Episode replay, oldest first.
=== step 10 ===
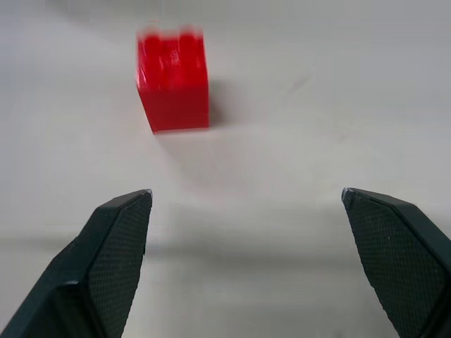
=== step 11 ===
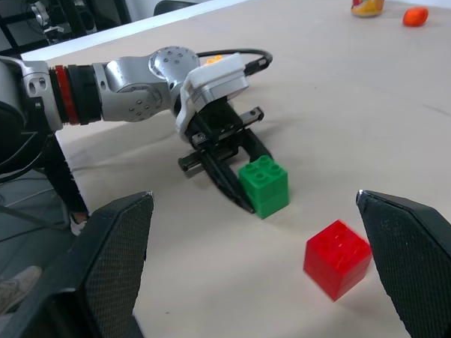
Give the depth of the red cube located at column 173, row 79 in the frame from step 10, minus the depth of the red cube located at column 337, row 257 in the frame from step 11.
-6.1 centimetres.

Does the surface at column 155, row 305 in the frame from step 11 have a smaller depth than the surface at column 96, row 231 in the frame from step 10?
Nope.

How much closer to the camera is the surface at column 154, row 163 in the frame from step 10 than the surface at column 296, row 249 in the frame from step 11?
9.2 centimetres.

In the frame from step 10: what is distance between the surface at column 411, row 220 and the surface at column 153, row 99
Roughly 10.0 centimetres.

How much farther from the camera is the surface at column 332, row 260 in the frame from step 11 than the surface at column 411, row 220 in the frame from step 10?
10.5 centimetres.

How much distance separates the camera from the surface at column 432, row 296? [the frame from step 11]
Roughly 6.5 centimetres.

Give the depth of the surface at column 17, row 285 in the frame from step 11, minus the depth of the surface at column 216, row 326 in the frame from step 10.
94.0 centimetres.

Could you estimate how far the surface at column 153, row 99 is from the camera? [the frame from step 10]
Roughly 12.0 centimetres.

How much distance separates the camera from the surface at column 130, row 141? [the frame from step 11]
Roughly 36.1 centimetres.

